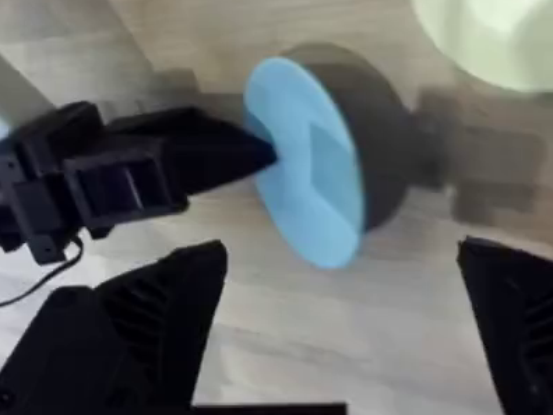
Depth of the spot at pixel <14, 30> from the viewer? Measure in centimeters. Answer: 39.5 centimeters
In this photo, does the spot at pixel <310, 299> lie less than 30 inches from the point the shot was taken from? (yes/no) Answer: Yes
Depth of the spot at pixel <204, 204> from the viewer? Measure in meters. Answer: 0.369 meters
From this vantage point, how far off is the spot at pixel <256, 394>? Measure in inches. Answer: 17.3 inches
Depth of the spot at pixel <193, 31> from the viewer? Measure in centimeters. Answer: 30.8 centimeters
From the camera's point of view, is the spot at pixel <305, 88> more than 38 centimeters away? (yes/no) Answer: No
